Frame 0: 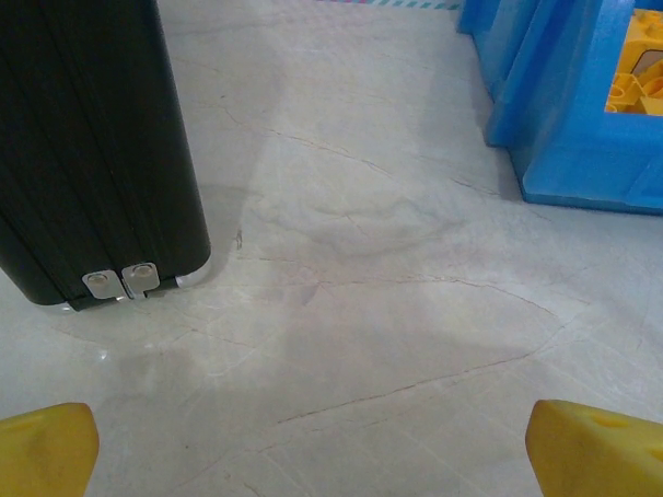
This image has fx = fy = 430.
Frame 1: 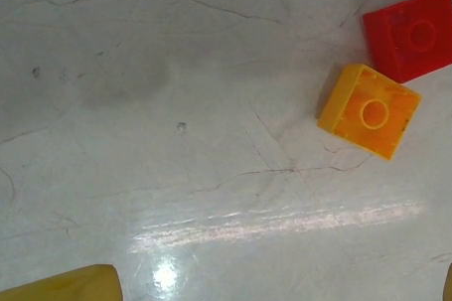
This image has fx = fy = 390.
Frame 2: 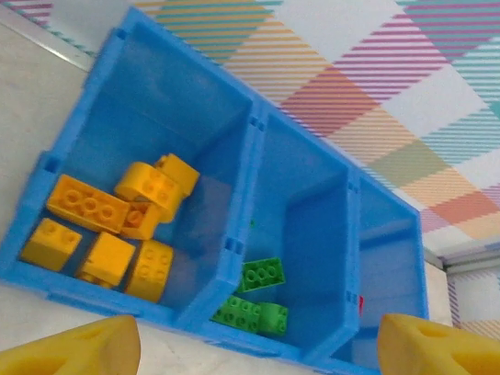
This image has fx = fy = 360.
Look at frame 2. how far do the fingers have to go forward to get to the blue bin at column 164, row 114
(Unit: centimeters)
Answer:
Only counting the approach direction, the blue bin at column 164, row 114 is forward of the fingertip plane by 33.5cm.
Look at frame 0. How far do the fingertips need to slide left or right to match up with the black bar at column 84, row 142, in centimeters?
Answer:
The arm's lateral step to align the jaws with the black bar at column 84, row 142 is 5.4cm to the left.
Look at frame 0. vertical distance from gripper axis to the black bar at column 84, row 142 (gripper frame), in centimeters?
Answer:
Relative to where the jaws point in the wrist view, the black bar at column 84, row 142 is 5.4cm up.
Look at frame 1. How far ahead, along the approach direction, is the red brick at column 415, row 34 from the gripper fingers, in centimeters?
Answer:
In the gripper's forward direction, the gap from the tips to the red brick at column 415, row 34 measures 9.7cm.
